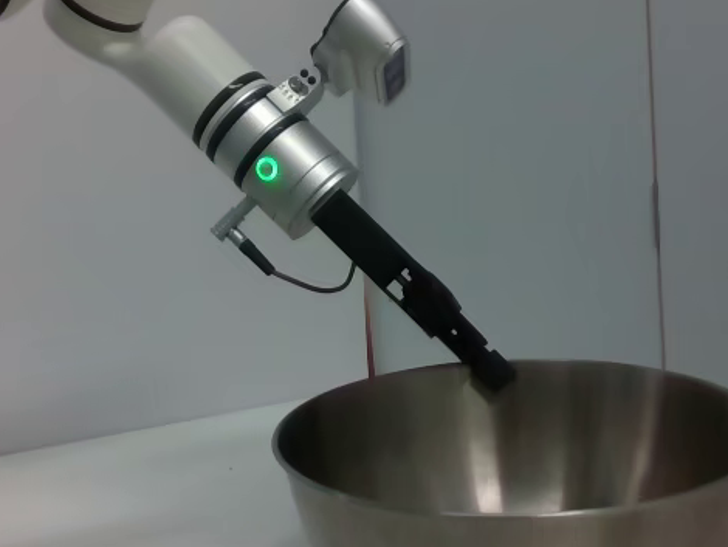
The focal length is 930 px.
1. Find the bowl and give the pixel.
(525, 546)
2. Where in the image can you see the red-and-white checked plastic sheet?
not in this picture
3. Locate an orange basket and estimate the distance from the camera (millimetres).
orange basket not found
